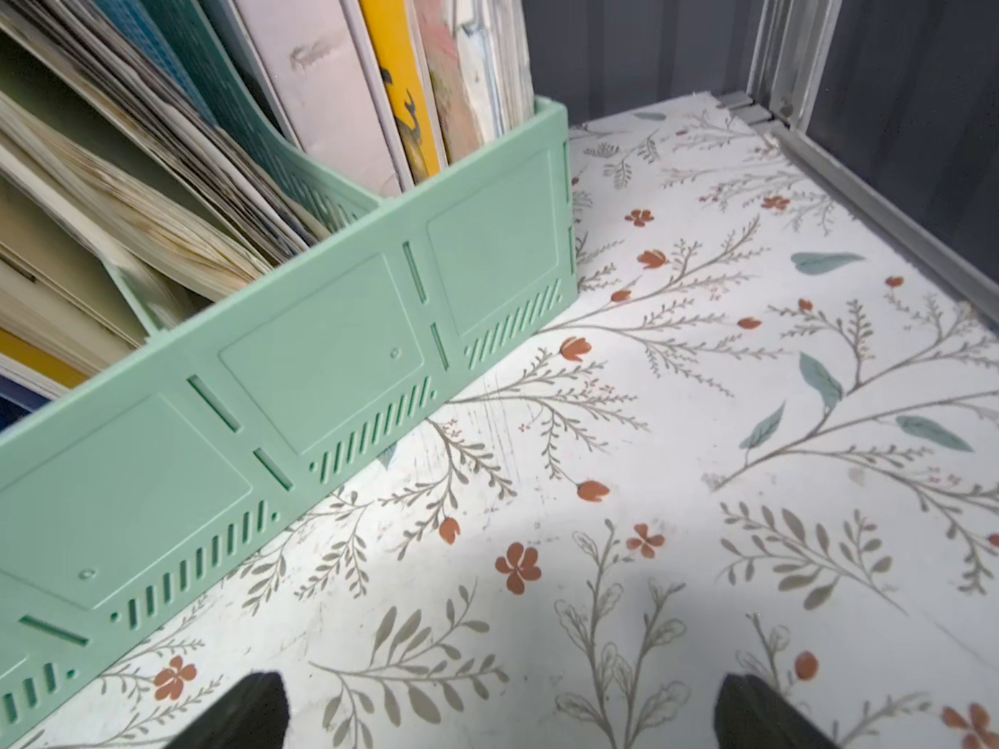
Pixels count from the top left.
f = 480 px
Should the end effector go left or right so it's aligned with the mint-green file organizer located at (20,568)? left
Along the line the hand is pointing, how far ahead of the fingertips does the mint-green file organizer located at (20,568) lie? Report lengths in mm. about 48 mm
